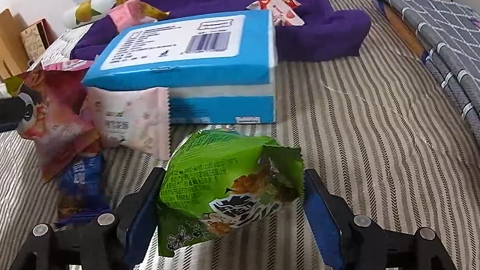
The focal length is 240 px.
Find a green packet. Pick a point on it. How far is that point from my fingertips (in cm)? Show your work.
Where the fingertips would meet: at (236, 176), depth ≈ 12.9 cm
Green packet: at (226, 180), depth ≈ 8.5 cm
Forward = object depth - fingertip depth = 8.5 - 12.9 = -4.4 cm
Right of the fingertips ≈ -0.4 cm
Down from the fingertips ≈ -1.1 cm
Total distance = √(forward² + right² + down²) = √((-4.4)² + (-0.4)² + (-1.1)²) = 4.6 cm
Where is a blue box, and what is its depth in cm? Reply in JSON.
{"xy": [215, 63], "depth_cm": 14.9}
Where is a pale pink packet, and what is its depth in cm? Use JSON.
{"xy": [133, 120], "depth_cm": 16.2}
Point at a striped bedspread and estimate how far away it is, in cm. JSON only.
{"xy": [371, 120], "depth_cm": 17.1}
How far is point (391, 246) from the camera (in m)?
0.059
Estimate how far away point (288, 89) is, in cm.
20.7
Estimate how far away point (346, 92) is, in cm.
19.5
